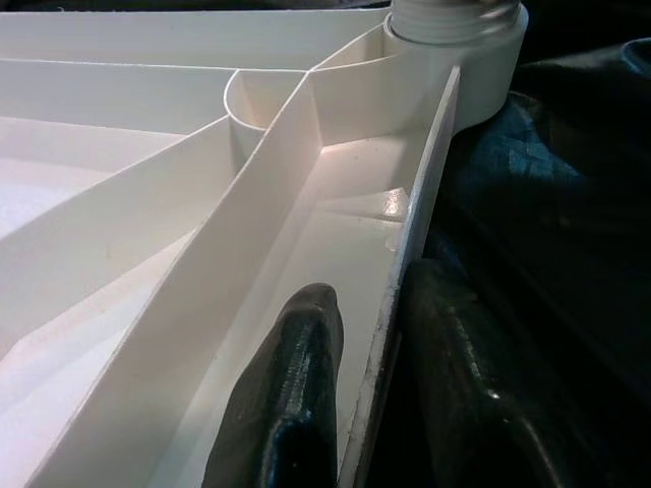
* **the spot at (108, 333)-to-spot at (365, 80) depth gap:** 3.8 centimeters
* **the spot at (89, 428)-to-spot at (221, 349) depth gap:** 4.8 centimeters
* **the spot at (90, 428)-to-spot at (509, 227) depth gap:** 6.9 centimeters
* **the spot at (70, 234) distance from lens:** 14.7 centimeters
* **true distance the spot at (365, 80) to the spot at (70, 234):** 13.5 centimeters
